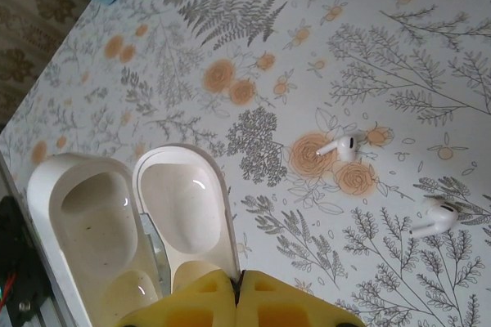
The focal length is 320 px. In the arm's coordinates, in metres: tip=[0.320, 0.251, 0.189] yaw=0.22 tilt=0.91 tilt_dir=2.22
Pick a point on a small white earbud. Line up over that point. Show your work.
Small white earbud: at (443, 215)
Spot straight below the gripper: (344, 284)
Offset right in the image ≈ 0.072 m
Offset up in the image ≈ 0.041 m
Image right, in the arm's axes = (cos(yaw), sin(yaw)) = (cos(0.22), sin(0.22)) = (0.976, 0.218)
Image up, in the arm's axes = (-sin(yaw), cos(yaw)) = (-0.218, 0.976)
Move = offset right × image right + offset up × image up = 0.072 × (0.976, 0.218) + 0.041 × (-0.218, 0.976) = (0.061, 0.056) m
New position = tip + move = (0.320, 0.251) + (0.061, 0.056) = (0.381, 0.307) m
Distance to move = √(0.061² + 0.056²) = 0.083 m
Lined up to begin with (within 0.02 m)? 0.083 ≥ 0.02, so no
